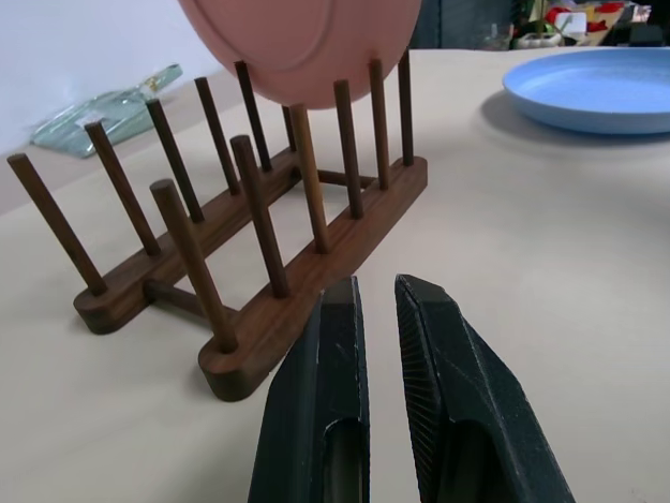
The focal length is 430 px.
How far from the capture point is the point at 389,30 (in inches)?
8.78

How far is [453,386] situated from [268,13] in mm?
257

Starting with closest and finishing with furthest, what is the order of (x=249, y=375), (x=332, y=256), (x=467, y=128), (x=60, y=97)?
(x=249, y=375)
(x=332, y=256)
(x=467, y=128)
(x=60, y=97)

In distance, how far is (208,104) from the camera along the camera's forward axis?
264 mm

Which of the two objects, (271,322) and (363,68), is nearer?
(271,322)

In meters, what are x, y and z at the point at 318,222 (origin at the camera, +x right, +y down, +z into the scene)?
(-0.008, -0.015, 0.215)

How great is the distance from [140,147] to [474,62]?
434 mm

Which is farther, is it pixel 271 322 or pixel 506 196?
pixel 506 196

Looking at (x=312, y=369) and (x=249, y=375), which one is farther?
(x=249, y=375)

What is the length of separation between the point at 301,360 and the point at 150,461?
128mm

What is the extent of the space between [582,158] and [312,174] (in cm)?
22.7

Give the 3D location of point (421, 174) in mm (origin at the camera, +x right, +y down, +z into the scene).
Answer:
(61, -54, 298)

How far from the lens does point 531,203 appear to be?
272 mm

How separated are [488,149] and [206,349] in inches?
10.73

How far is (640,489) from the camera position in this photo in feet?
0.433

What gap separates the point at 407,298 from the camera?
0.282 feet

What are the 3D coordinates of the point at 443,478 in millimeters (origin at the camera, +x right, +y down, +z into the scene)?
(17, 35, 65)

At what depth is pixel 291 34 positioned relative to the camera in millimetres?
253

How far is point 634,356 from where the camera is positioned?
17.1 cm

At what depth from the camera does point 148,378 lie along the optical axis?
19.6cm

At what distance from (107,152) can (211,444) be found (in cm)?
15.4

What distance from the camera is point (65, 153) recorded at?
0.495 m

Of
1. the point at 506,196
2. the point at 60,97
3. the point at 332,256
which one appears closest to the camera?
the point at 332,256
